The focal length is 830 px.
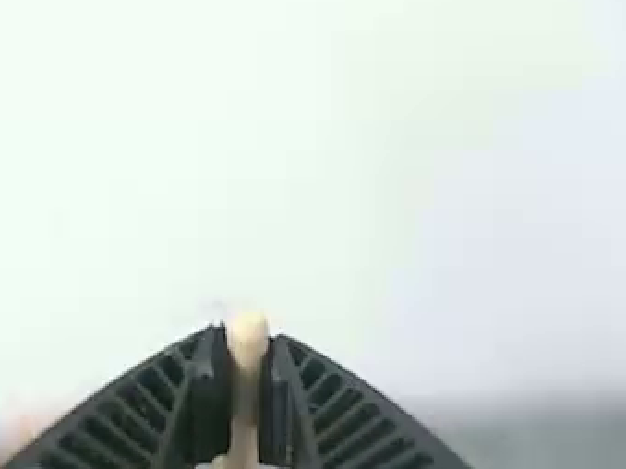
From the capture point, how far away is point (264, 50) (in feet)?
1.649

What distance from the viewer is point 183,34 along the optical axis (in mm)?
500

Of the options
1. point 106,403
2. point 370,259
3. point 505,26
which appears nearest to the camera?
point 106,403

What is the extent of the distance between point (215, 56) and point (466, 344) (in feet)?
0.850

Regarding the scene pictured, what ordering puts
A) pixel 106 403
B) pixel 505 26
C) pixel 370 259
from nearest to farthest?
1. pixel 106 403
2. pixel 505 26
3. pixel 370 259

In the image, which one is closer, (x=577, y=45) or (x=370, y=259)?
(x=577, y=45)

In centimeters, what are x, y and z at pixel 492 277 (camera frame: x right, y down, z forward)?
(11.9, 2.9, 55.9)

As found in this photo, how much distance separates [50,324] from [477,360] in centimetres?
29.7

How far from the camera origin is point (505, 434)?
1.742 feet

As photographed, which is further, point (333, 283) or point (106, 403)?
point (333, 283)

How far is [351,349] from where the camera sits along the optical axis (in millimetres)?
583

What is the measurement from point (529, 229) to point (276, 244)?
0.165m

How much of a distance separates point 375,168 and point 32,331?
26.5 centimetres

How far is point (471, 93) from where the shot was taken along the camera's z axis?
507 mm

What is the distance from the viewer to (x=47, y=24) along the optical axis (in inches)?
19.66

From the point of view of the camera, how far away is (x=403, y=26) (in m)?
0.492

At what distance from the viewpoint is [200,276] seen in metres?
0.563

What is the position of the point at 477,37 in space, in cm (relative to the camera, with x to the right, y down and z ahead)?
(9.8, -11.8, 49.3)

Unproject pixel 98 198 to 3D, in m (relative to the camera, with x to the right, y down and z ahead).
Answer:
(-0.140, -0.024, 0.542)

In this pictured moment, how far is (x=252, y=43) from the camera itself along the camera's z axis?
501 millimetres

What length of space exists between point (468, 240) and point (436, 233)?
0.021 m

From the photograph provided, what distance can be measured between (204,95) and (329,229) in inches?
4.73

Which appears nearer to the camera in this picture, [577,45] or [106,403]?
[106,403]
